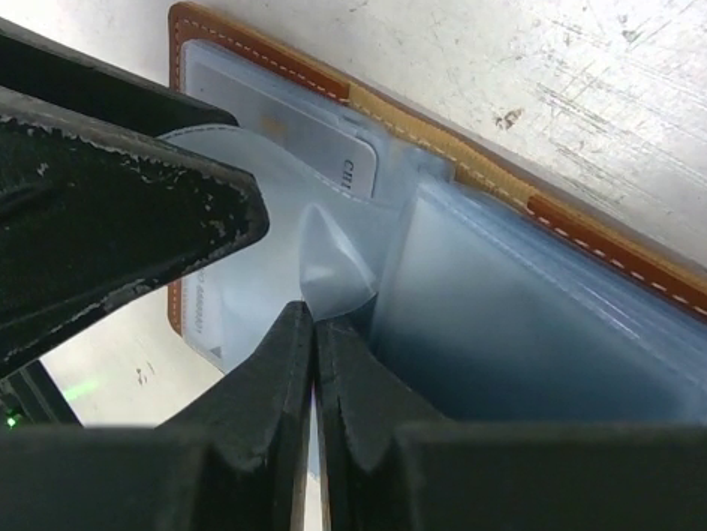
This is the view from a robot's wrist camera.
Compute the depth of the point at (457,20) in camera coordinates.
about 0.105 metres

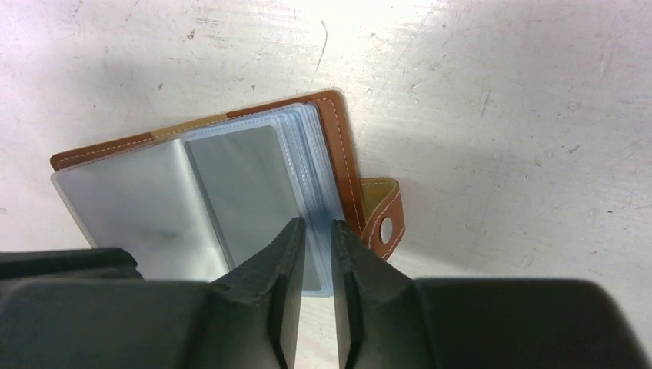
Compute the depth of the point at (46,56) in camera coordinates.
about 0.189 metres

